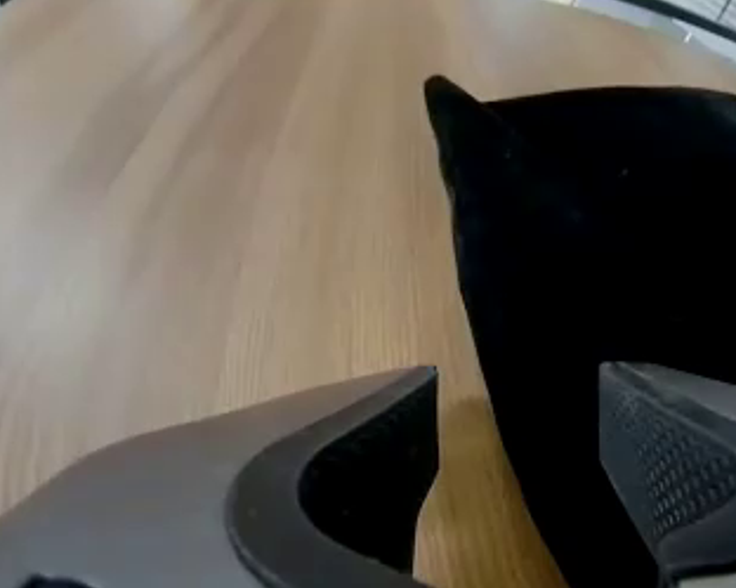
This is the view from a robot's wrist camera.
- Estimate how far pixel (194, 128) lies from pixel (343, 147) in the physical scene. Give it in cm. Reply in plain English.
- Estimated: 8 cm.
- Answer this for the image: pixel (411, 296) closer to the camera than pixel (300, 173)?
- Yes
- Estimate the camera's range to pixel (194, 128). Give it in cm. Reply in plain English.
- I'd say 19 cm.
- How far does pixel (300, 173) sit from pixel (418, 239) in cm? Reply in plain English.
- Around 7 cm, point to point.
- Which is closer to where the photo was taken from, pixel (343, 147) or pixel (418, 239)? Reply in plain English.
- It's pixel (418, 239).
- Report the point-to-point distance between pixel (411, 296) and pixel (296, 298). Give it in cm. Reply in plain English.
- My estimate is 4 cm.
